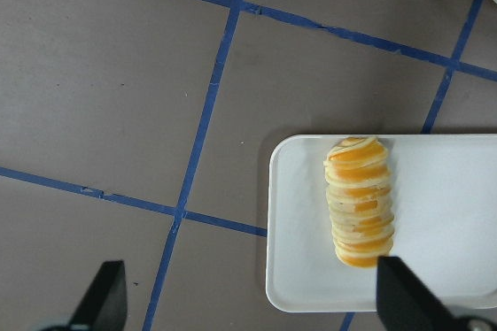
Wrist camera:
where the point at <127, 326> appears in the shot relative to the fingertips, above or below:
below
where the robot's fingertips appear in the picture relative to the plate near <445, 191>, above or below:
below
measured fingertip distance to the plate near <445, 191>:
388 millimeters
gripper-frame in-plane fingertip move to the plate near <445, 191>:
right 242 millimeters / down 58 millimeters
